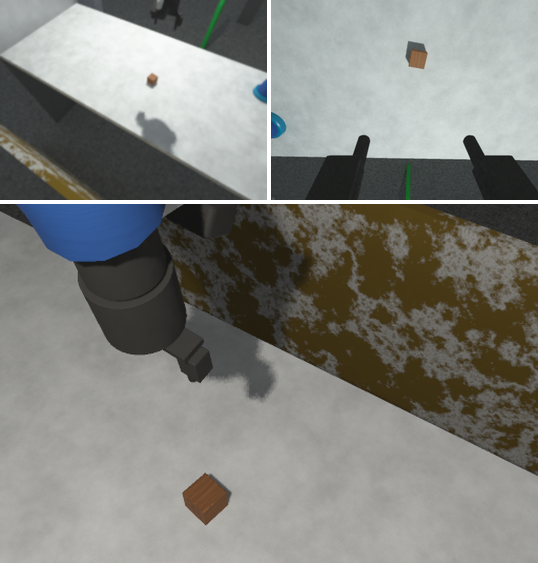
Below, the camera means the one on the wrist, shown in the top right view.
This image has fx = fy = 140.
Depth comparison between the spot at column 402, row 171 and the cube at pixel column 417, row 59: which is farther?
The spot at column 402, row 171
Of the spot at column 390, row 35 and the spot at column 330, row 136, which has the smaller depth?
The spot at column 390, row 35
What's the distance to the spot at column 307, row 34 from the camera position? Give it in centimeters.
32.3 cm
For the spot at column 325, row 132 and the spot at column 435, row 77, how much farther from the camera is the first? Give it in centimeters.
8.8 cm
Given 19 cm, is the spot at column 274, row 140 nearer the camera than that?
No
